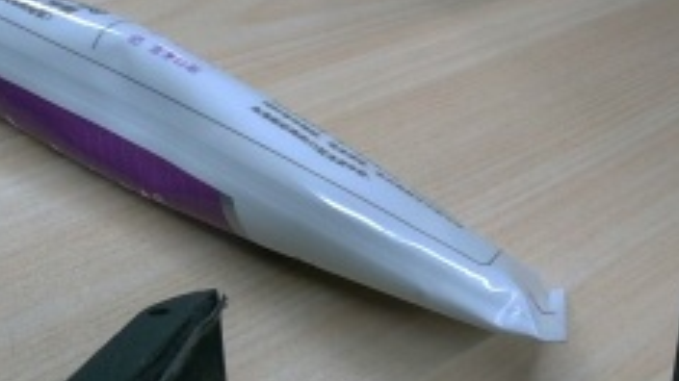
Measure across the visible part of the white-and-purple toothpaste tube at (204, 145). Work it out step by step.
True span ≈ 3.3 cm
Edges: (173, 206), (239, 81)
Span in pixels = √((239 - 173)² + (206 - 81)²) = 141 px
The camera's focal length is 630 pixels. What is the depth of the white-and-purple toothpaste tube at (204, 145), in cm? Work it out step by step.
Distance = focal length × true span / span in pixels = 630 × 3.3 / 141 = 14.7 cm
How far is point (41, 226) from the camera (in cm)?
15.0
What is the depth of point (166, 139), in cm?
14.3
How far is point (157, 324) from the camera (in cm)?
8.4
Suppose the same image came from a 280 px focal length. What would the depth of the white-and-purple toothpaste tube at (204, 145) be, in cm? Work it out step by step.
Distance = focal length × true span / span in pixels = 280 × 3.3 / 141 = 6.6 cm
